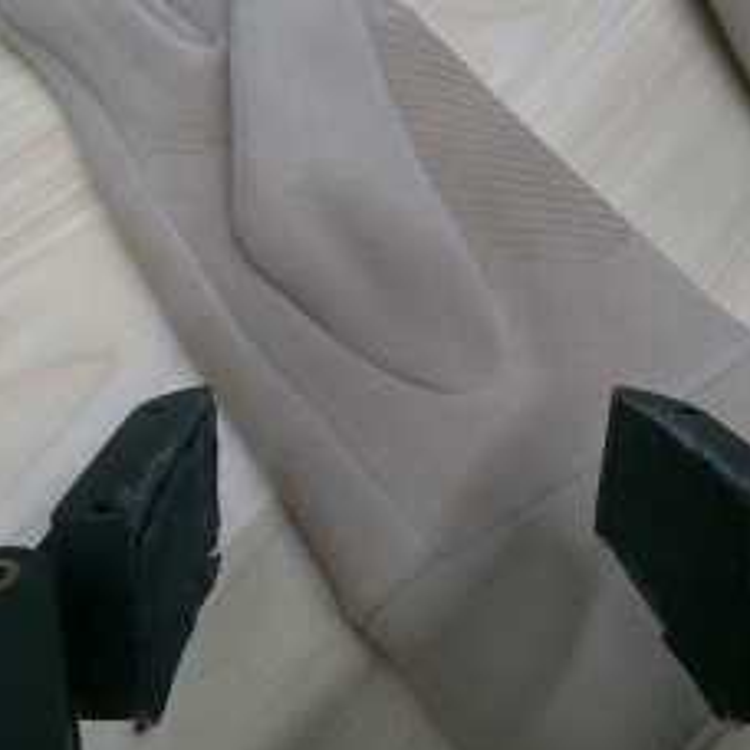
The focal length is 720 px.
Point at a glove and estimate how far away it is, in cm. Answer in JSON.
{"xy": [419, 300], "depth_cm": 12.7}
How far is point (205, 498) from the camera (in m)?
0.094
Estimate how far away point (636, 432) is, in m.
0.092
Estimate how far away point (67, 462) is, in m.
0.127
